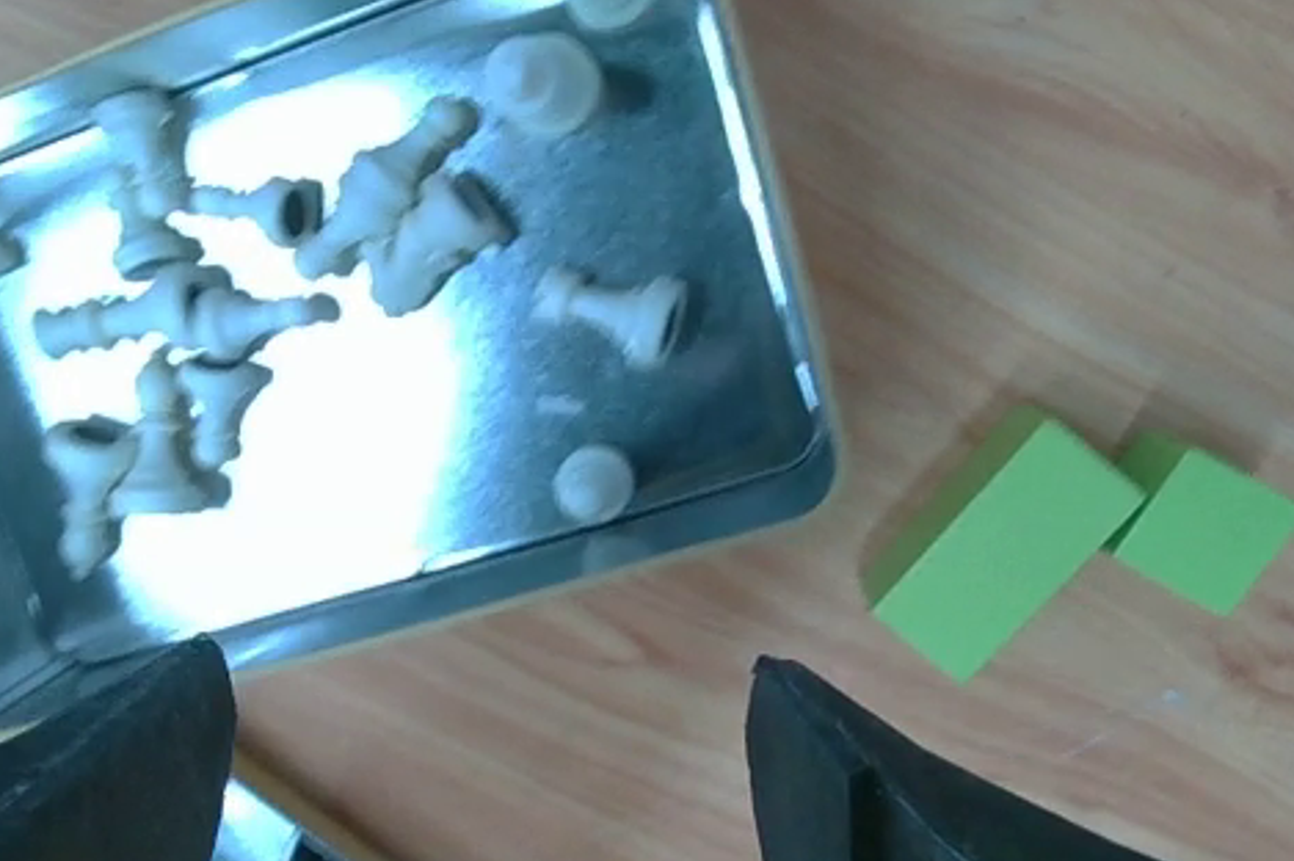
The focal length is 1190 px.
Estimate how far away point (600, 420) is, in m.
0.255
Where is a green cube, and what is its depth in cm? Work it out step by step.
Pixel: (1019, 517)
Opposite edges: (904, 638), (1088, 447)
Size in pixels = √((1088 − 904)² + (638 − 447)²) = 265 px
Physical size ≈ 4.9 cm
Distance = focal length × physical size ÷ size in pixels = 1190 × 4.9 ÷ 265 = 22.0 cm
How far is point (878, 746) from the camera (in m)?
0.107
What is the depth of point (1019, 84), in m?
0.228
